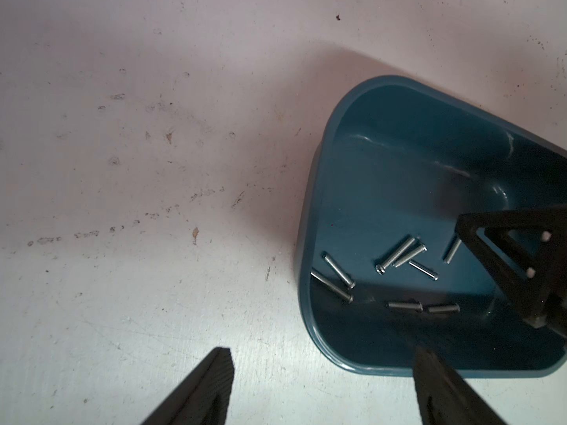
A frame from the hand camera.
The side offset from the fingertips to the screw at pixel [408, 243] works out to 3.0 inches to the right.
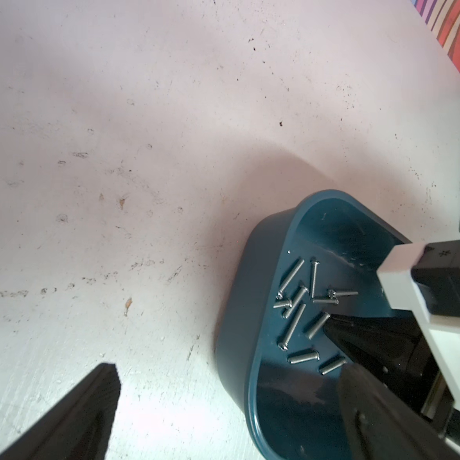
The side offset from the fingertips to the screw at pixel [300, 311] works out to 2.7 inches to the right.
